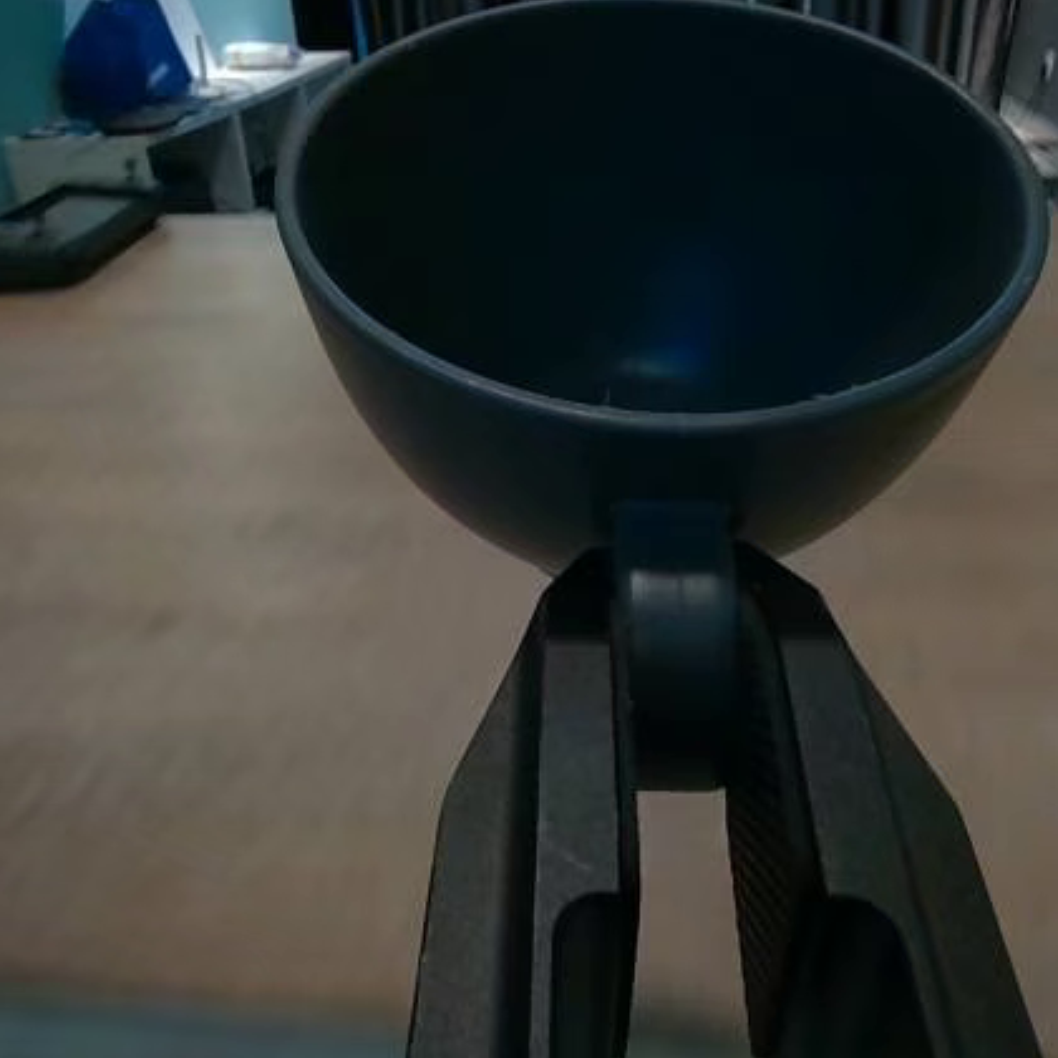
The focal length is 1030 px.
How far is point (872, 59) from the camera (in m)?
0.143
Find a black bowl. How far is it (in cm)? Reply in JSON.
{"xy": [625, 245], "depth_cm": 17.4}
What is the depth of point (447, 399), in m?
0.098
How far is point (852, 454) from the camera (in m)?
0.104
